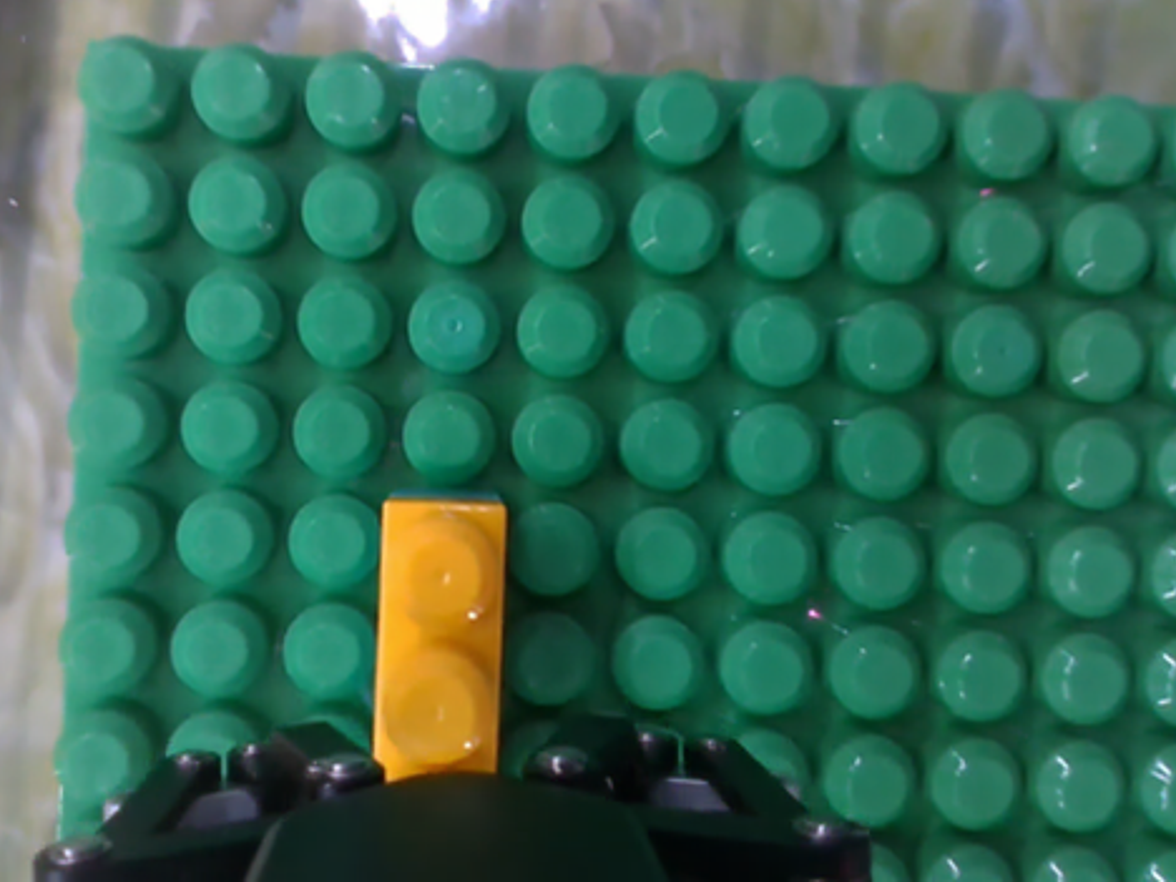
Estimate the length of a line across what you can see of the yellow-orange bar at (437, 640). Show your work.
Actual span ≈ 3.0 cm
Edge pixels: (379, 638), (500, 643)
Span in pixels = sqrt((500 - 379)^2 + (643 - 638)^2) = 121 px
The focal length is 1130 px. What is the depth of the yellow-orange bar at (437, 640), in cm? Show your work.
Depth = focal length * actual span / span in pixels = 1130 * 3.0 / 121 = 28.0 cm
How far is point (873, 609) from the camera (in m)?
0.33
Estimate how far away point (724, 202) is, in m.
0.33
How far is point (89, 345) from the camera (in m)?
0.32
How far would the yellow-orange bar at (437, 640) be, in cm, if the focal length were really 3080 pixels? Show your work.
Depth = focal length * actual span / span in pixels = 3080 * 3.0 / 121 = 76.4 cm
